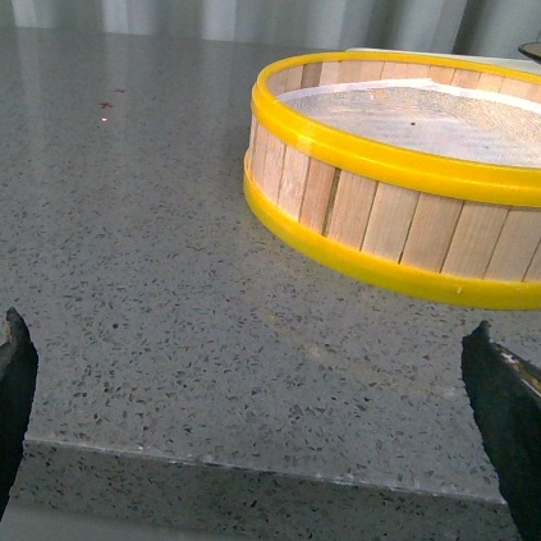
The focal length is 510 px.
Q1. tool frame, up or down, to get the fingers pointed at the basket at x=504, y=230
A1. down

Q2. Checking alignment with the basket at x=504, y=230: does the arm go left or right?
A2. right

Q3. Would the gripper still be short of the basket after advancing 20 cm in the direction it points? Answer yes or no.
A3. no

